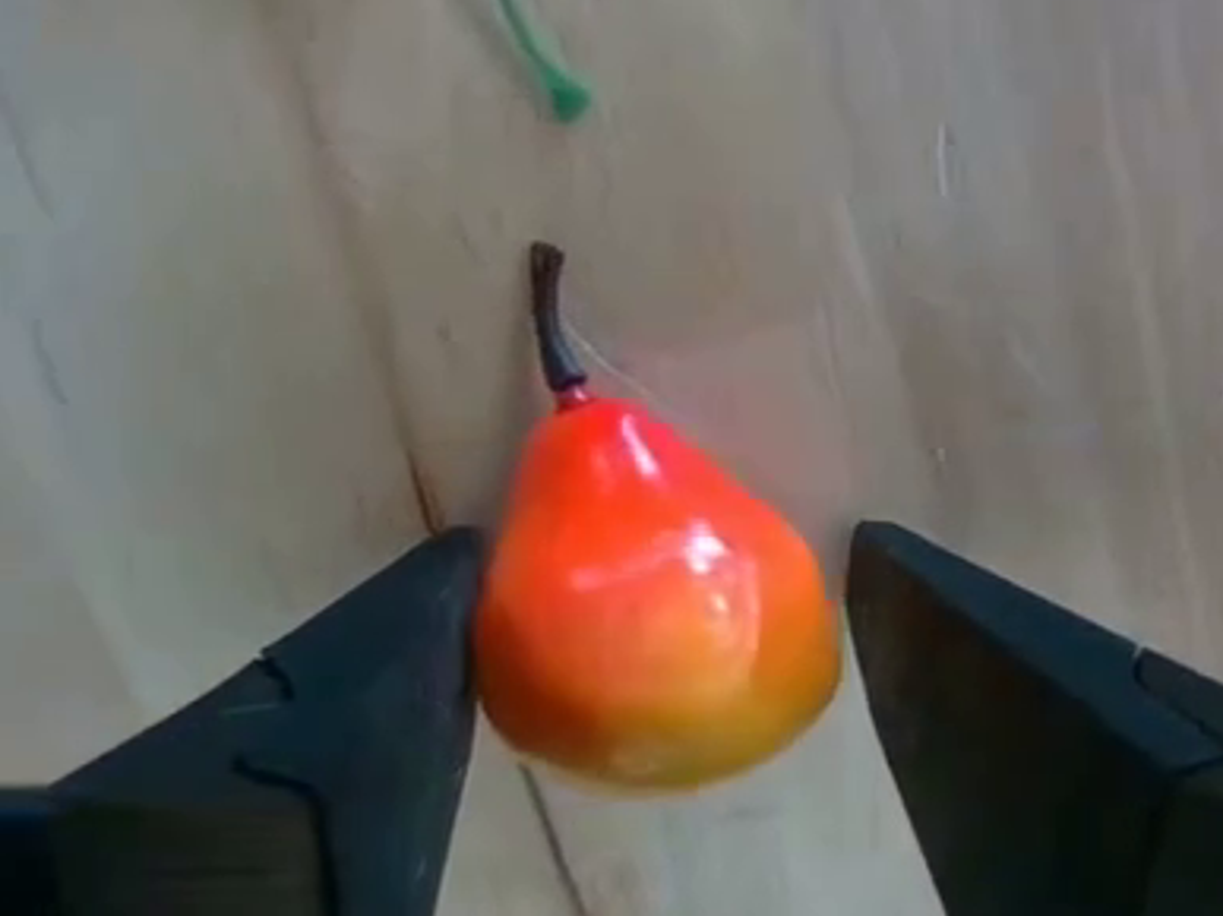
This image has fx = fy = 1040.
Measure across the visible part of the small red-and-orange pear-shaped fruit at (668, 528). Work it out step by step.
Real span ≈ 2.9 cm
Endpoints: (510, 505), (809, 550)
Span in the image = √((809 − 510)² + (550 − 505)²) = 302 px
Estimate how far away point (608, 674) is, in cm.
9.0
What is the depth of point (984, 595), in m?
0.088
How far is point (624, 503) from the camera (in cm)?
9.4
